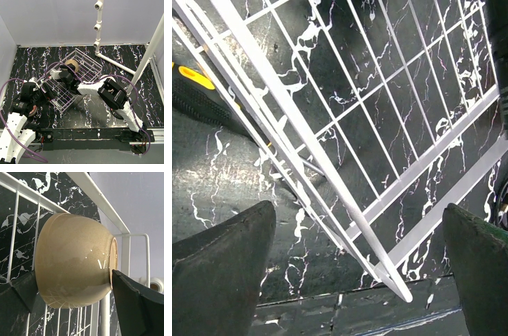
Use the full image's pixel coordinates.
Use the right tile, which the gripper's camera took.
Query: Would the yellow-and-black handle at 187,87 remain out ahead of the end effector after it moves 2 inches forward?
Result: yep
Query: what sideways move puts the gripper in line with the yellow-and-black handle at 187,87 (inches)? No need to be exact.
Result: left by 4 inches
